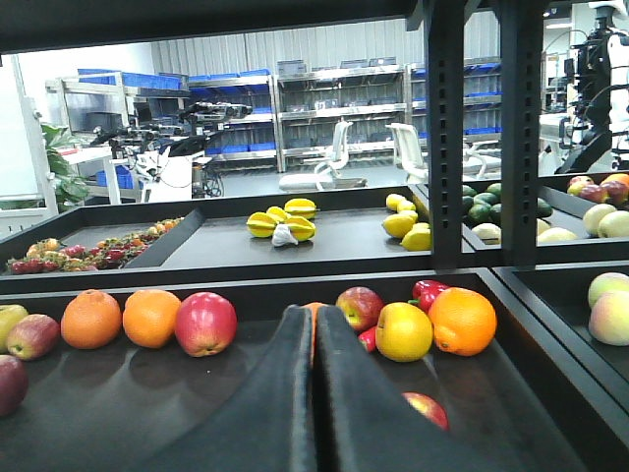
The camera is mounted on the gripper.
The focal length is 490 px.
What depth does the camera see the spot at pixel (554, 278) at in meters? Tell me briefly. Measured from the camera, the spot at pixel (554, 278) is 0.823 m away.
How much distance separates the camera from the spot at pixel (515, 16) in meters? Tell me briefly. Seen from the camera, the spot at pixel (515, 16) lies at a depth of 0.742 m.
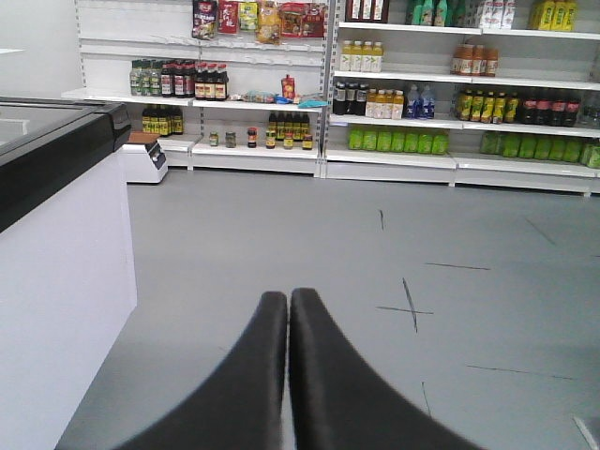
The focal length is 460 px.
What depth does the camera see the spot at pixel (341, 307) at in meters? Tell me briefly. Measured from the camera, the spot at pixel (341, 307) is 1.799 m away.
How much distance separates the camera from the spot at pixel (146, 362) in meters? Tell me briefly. Seen from the camera, the spot at pixel (146, 362) lies at a depth of 1.471 m.
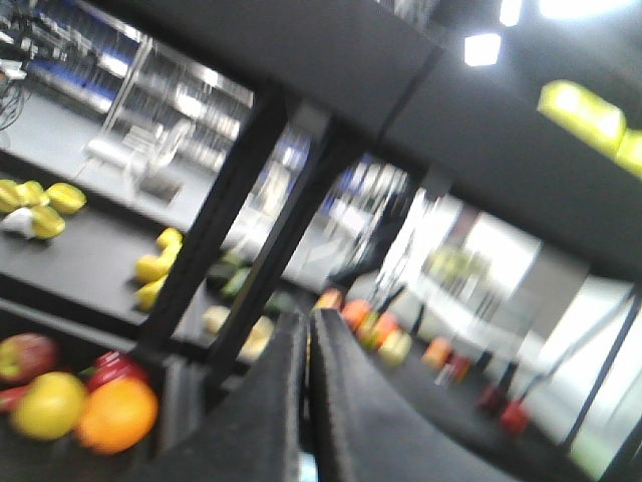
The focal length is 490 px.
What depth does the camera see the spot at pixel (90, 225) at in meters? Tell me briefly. Measured from the camera, the spot at pixel (90, 225) is 1.433 m away.
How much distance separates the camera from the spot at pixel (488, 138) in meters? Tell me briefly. Seen from the camera, the spot at pixel (488, 138) lies at a depth of 0.593 m.
